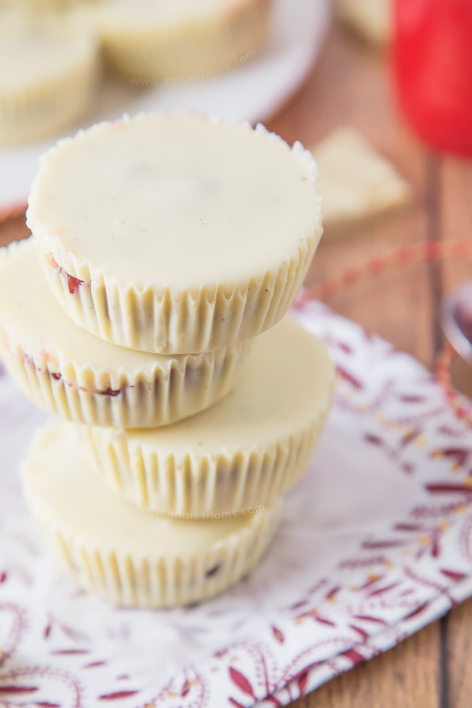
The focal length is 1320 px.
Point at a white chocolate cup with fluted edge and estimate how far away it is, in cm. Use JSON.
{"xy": [176, 228], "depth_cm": 28.3}
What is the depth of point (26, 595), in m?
0.334
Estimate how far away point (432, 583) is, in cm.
33.2
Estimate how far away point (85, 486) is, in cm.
33.5
